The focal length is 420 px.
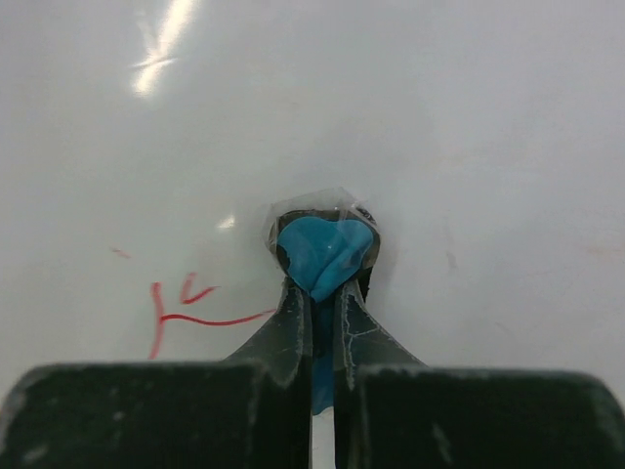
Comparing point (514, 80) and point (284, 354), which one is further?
point (514, 80)

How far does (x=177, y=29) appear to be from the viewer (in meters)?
0.12

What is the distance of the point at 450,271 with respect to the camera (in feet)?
0.51

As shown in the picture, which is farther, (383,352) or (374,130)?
(374,130)

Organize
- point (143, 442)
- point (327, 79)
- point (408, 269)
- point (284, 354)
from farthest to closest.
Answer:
1. point (408, 269)
2. point (327, 79)
3. point (284, 354)
4. point (143, 442)

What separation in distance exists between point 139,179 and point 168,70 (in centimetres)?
3.6

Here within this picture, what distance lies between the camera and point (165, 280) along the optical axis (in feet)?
0.51

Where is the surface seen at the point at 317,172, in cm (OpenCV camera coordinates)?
(0.2, -2.1, 14.3)

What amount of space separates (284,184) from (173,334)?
0.07 m

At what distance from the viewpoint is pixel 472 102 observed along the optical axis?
13.8cm

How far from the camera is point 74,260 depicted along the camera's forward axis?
0.15 meters

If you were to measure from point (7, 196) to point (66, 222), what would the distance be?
18 mm

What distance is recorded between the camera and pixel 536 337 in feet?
0.56

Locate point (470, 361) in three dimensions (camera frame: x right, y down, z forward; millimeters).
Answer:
(66, 53, 174)

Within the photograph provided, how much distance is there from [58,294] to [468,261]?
0.15 m

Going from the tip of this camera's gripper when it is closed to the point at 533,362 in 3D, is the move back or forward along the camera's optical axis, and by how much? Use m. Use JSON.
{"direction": "forward", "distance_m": 0.029}

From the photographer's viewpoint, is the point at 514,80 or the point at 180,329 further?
the point at 180,329

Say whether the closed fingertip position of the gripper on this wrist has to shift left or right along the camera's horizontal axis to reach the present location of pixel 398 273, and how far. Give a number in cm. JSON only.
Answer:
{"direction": "right", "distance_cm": 2.8}

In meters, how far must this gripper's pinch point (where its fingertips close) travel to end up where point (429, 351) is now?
0.06

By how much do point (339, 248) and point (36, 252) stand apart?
0.340 ft

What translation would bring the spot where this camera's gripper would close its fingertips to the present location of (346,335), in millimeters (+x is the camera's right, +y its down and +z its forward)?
(3, 4, -59)

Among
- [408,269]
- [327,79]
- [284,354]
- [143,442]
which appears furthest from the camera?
[408,269]

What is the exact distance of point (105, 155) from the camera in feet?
0.44

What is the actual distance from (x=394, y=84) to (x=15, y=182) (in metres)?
0.12

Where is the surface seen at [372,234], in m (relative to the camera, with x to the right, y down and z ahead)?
(0.019, 0.000, 0.129)

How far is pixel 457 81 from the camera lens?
0.14m

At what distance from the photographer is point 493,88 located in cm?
13.6
